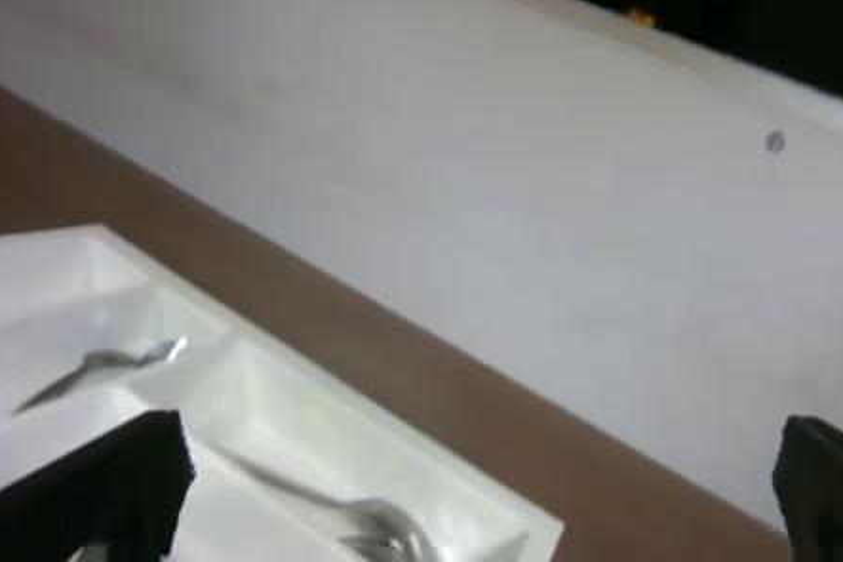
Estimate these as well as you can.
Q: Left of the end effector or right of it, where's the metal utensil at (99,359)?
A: left
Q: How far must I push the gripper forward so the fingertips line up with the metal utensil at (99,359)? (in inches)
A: 10.6
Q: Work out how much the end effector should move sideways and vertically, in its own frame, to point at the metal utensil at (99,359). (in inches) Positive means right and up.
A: [-10.3, -7.6]
